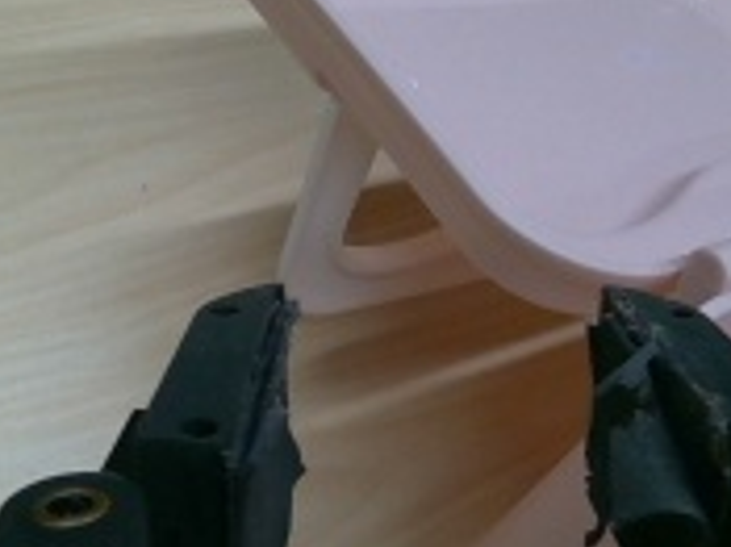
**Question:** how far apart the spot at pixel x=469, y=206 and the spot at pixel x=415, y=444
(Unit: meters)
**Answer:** Straight line: 0.12 m.

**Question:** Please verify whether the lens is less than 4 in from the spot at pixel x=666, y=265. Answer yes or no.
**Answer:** no

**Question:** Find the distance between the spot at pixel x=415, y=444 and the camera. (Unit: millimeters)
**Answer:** I'd estimate 267 mm.

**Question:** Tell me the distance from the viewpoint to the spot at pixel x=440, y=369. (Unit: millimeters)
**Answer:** I'd estimate 286 mm.

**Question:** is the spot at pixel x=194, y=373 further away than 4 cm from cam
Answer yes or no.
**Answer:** yes

